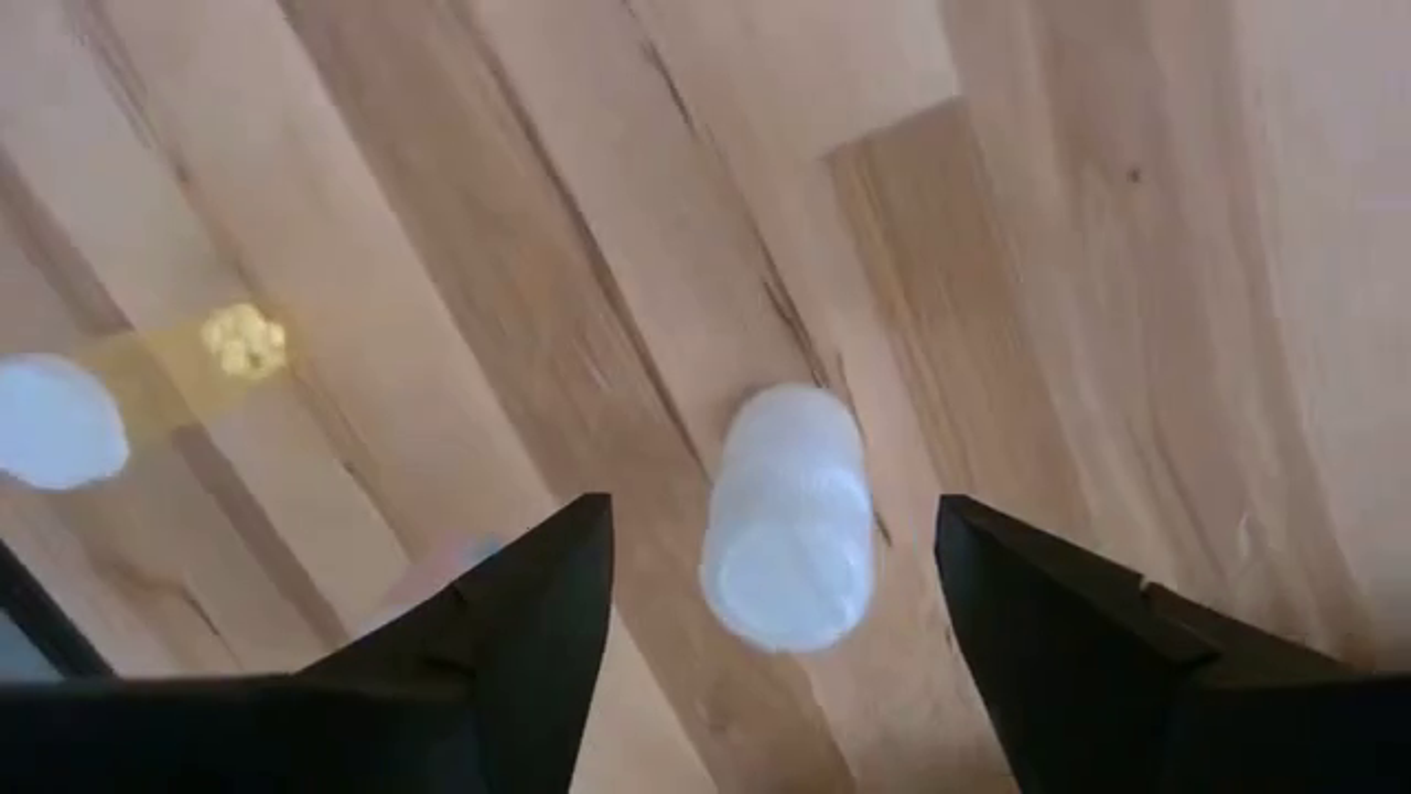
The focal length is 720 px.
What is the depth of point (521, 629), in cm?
6.8
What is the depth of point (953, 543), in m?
0.098
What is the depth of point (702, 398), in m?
0.182
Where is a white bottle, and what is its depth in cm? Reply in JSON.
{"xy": [785, 561], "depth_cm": 12.6}
